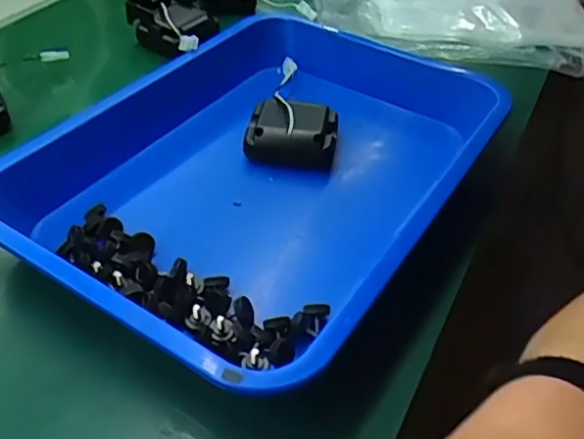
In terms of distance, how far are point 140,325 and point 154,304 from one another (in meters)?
0.05

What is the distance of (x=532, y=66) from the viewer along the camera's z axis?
634 millimetres

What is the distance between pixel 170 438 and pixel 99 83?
0.81 metres

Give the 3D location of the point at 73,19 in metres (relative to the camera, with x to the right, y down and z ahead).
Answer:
(-0.343, -0.315, 0.927)

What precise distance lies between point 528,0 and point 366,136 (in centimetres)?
35.5

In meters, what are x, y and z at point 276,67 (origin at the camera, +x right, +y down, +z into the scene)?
(-0.015, -0.150, 0.582)

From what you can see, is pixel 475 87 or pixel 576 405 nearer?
pixel 576 405

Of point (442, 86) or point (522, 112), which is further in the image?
point (522, 112)

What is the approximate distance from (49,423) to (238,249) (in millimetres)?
162

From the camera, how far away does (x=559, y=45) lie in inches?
25.59

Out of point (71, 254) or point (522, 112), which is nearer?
point (71, 254)

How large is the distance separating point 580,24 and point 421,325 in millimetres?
473

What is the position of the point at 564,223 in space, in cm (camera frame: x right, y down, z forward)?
(44.6, 0.7, 96.3)

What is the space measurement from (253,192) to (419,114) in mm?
189

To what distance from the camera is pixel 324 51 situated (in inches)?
22.48

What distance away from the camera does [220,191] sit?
0.44m

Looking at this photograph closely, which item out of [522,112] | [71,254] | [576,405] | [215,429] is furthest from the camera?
[522,112]

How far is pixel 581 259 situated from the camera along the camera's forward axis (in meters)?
1.03

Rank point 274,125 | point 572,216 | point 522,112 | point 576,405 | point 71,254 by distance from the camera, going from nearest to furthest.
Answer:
point 576,405 → point 71,254 → point 274,125 → point 522,112 → point 572,216

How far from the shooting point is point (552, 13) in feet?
2.17

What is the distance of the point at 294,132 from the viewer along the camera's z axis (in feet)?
1.50

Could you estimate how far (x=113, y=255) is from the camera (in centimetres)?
38.0

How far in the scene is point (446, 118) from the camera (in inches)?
20.78
